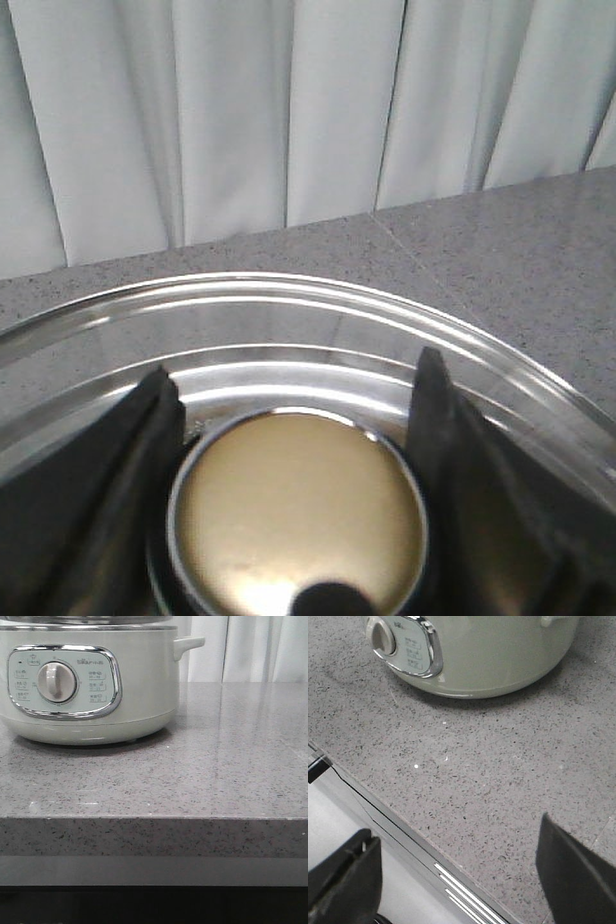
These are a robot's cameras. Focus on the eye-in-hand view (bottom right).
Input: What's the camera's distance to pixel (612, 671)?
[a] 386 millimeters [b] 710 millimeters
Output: a
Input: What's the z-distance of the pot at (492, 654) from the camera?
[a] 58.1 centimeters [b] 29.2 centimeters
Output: b
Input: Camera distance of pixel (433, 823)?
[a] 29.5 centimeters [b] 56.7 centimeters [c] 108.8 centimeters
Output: a
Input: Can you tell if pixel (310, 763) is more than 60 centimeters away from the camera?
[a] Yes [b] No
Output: b
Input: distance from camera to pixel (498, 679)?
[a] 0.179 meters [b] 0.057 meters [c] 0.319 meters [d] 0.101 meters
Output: c
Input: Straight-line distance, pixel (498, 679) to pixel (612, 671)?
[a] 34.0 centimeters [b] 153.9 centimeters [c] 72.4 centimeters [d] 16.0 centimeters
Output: d
